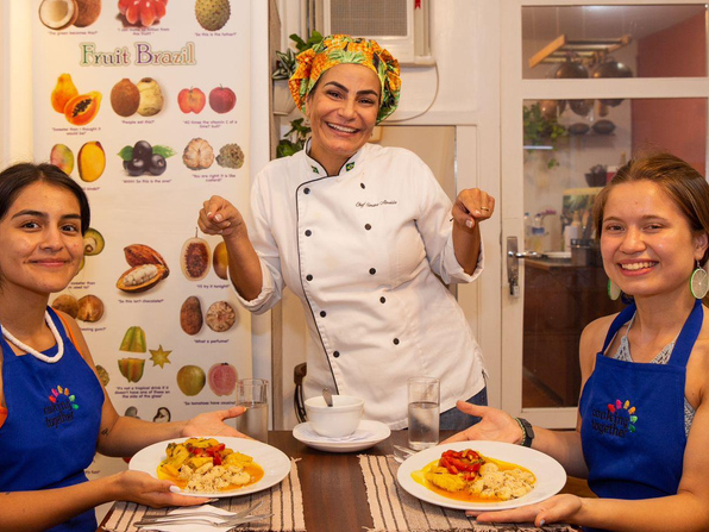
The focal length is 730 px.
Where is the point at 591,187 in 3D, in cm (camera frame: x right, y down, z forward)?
(123, -41, 380)

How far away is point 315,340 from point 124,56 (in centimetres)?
133

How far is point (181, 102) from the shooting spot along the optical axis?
2.66 m

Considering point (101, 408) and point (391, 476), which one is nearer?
point (391, 476)

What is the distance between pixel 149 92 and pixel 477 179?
1774 mm

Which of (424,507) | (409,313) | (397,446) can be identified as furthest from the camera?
(409,313)

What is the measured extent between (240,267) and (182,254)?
810 mm

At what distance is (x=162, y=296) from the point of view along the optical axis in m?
2.69

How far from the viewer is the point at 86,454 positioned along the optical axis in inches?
59.8

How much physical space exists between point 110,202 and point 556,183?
2.26 metres

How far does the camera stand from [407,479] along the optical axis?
1299 millimetres

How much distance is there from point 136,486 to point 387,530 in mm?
414

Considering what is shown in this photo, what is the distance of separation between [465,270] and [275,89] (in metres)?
1.47

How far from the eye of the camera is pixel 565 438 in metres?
1.59

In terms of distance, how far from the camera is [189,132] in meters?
2.67

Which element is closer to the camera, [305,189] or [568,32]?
[305,189]

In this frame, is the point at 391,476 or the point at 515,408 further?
the point at 515,408

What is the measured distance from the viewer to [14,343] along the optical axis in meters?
1.45

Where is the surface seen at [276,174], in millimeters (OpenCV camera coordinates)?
(-228, -268, 2133)

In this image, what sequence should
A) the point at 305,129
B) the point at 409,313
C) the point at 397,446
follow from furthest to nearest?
the point at 305,129 → the point at 409,313 → the point at 397,446

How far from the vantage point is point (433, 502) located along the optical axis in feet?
3.92

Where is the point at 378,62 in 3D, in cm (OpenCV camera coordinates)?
(7, -56, 201)

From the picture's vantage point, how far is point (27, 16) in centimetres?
262
